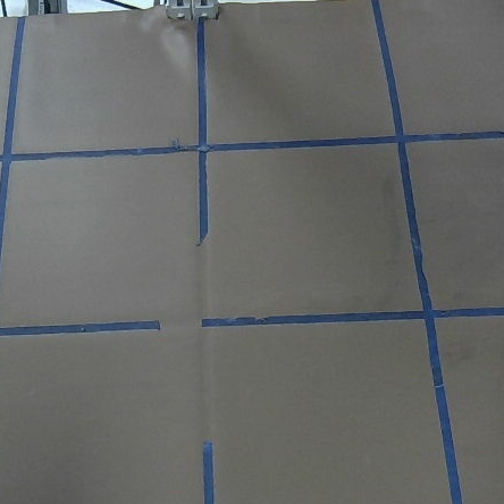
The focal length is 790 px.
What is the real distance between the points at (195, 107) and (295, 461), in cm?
47.3
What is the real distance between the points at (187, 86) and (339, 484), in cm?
54.7
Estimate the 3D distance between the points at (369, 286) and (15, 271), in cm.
40.9
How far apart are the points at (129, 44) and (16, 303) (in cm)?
40.1
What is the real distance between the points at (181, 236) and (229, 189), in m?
0.086
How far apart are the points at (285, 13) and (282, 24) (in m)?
0.023
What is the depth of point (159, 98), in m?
1.024
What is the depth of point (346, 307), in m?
0.881
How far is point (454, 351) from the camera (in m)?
0.858
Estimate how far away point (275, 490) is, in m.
0.800
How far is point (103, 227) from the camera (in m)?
0.943
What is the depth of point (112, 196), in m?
0.958
